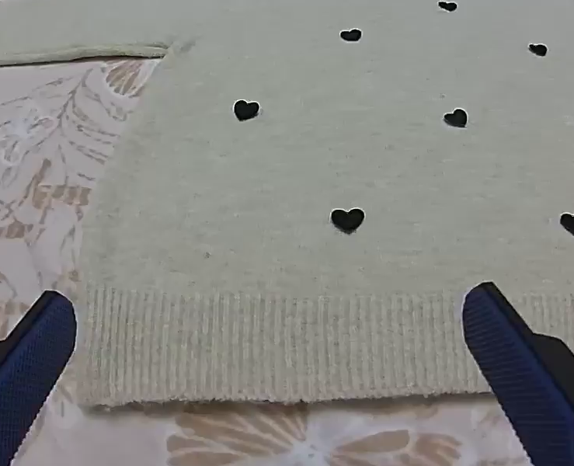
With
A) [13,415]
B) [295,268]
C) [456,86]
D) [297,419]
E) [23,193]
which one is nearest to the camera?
[13,415]

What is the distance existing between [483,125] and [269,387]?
0.243 metres

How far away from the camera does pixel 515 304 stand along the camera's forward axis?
253 mm

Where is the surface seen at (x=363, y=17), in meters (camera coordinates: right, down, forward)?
(0.076, -0.206, 0.426)

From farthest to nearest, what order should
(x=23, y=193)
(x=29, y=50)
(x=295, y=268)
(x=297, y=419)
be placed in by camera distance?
(x=29, y=50) → (x=23, y=193) → (x=295, y=268) → (x=297, y=419)

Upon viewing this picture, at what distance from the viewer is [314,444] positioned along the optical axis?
0.230 m

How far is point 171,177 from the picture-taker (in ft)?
1.044

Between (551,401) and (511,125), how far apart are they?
1.019 ft

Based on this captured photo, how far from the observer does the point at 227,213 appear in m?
0.299

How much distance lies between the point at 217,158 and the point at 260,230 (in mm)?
70

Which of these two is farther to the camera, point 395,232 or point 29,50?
point 29,50

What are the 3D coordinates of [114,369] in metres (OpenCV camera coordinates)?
(-0.093, 0.078, 0.246)

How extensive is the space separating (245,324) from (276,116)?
6.51 inches

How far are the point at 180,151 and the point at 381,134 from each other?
0.145 meters

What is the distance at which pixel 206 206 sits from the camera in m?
0.303

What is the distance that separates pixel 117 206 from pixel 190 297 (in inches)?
3.45

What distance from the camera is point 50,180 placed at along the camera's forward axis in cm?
32.8

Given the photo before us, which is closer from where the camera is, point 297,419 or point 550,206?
point 297,419

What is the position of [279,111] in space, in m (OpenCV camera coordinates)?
(-0.006, -0.092, 0.353)

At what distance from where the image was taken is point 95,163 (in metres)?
0.340

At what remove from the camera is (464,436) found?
225mm

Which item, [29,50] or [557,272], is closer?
[557,272]

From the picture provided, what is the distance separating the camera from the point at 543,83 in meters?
0.361
